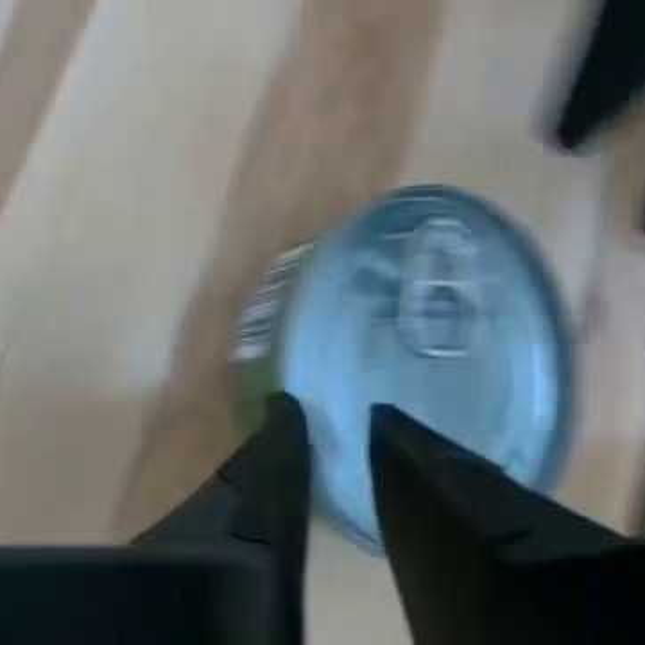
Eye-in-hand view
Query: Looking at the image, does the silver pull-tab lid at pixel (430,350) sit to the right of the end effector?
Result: yep
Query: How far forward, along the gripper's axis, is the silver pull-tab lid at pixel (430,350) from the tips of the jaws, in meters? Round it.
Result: 0.03
